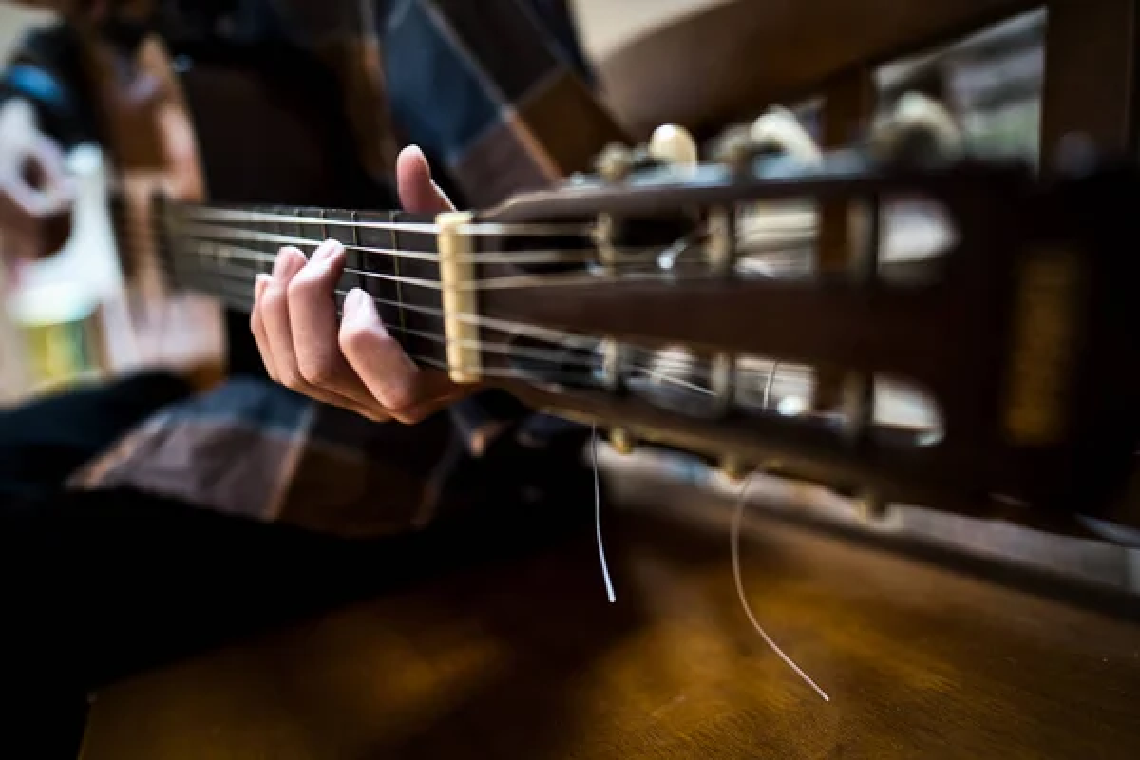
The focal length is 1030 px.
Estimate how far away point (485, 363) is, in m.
0.420
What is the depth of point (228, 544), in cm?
59.6
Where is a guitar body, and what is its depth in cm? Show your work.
Location: (221, 164)
Opposite edges: (133, 369), (266, 50)
Size in the image = √((266 - 133)² + (369 - 50)²) = 346 px
Real size ≈ 25.4 cm
Distance from the camera = focal length × real size / size in the image = 1030 × 25.4 / 346 = 75.6 cm
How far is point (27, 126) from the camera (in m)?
1.009
